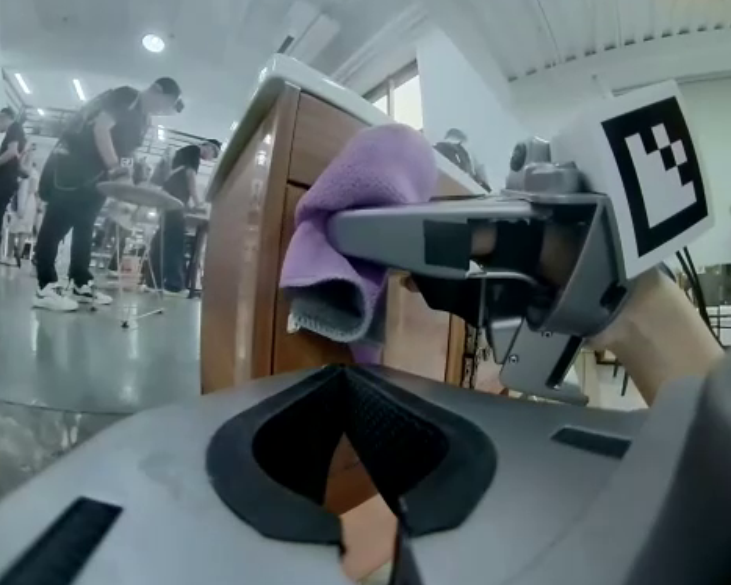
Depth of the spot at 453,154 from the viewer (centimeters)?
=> roughly 146.4 cm
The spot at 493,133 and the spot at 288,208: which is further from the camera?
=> the spot at 493,133
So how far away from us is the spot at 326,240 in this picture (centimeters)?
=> roughly 12.1 cm
